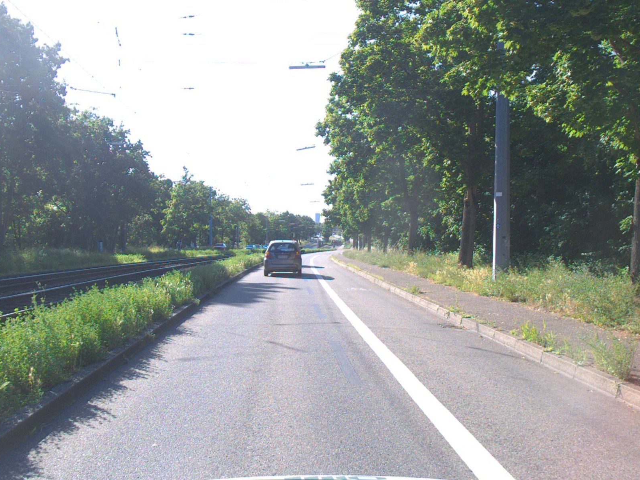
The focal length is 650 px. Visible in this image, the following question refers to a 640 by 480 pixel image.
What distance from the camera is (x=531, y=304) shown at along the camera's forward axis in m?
14.2

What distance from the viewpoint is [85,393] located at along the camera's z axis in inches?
246

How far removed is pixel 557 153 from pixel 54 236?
175 feet

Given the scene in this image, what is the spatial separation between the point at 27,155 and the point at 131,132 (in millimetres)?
25974

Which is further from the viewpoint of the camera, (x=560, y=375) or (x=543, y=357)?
(x=543, y=357)

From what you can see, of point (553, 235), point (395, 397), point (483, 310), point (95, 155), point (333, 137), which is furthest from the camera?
point (95, 155)

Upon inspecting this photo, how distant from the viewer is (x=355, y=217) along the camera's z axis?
57695 mm

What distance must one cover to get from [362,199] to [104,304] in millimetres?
38594

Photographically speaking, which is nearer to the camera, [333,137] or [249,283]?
[249,283]

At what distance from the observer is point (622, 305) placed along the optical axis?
11466mm

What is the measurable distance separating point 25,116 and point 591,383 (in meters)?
35.0

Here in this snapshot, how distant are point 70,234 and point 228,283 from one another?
48956 mm

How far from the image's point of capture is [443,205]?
1627 inches

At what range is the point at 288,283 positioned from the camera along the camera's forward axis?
74.6 feet

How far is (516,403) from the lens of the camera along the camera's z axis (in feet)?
20.8

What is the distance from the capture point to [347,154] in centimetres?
3453

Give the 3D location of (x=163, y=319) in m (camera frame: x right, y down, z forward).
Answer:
(-2.71, 1.30, 11.12)

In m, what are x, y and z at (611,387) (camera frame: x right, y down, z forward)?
(3.19, 1.53, 7.16)

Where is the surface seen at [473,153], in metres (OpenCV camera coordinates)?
(5.54, -2.98, 23.55)

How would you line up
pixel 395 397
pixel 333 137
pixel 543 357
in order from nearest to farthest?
pixel 395 397
pixel 543 357
pixel 333 137

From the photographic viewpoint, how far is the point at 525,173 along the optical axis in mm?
30327

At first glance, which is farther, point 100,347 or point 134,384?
point 100,347

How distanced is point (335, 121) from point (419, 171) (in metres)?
5.41
